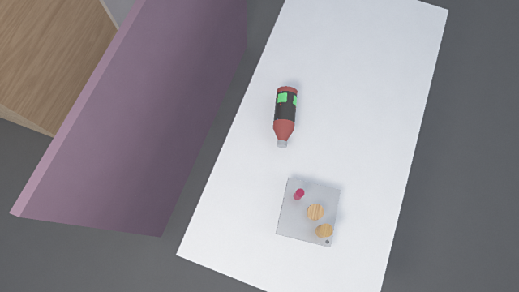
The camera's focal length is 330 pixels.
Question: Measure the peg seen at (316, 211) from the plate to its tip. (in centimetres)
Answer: 2.7

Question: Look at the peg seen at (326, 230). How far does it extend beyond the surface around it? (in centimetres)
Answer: 6.3

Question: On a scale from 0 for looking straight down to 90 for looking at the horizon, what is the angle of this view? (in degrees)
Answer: 17

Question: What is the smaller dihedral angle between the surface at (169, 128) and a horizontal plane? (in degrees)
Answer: 90

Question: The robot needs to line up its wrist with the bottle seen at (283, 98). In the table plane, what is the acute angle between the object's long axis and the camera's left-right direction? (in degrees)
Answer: 84

